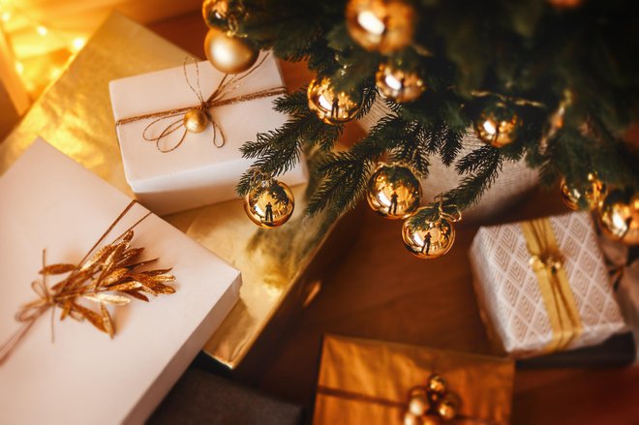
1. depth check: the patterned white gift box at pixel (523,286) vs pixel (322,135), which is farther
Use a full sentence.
Comparing pixel (322,135) and the patterned white gift box at pixel (523,286), the more distant object is the patterned white gift box at pixel (523,286).
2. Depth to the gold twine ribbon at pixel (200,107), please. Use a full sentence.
The depth of the gold twine ribbon at pixel (200,107) is 88.9 cm.
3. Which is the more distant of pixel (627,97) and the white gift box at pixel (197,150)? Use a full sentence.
Checking pixel (627,97) against the white gift box at pixel (197,150), the farther from the camera turns out to be the white gift box at pixel (197,150).
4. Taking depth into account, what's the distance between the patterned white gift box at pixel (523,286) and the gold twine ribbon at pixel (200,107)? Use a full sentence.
The real-world distance between the patterned white gift box at pixel (523,286) and the gold twine ribbon at pixel (200,107) is approximately 45.2 cm.
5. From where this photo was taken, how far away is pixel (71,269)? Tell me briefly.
In camera coordinates, pixel (71,269) has a depth of 83.7 cm.
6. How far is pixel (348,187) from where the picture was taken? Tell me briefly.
Along the camera's viewing axis, pixel (348,187) is 82.8 cm out.
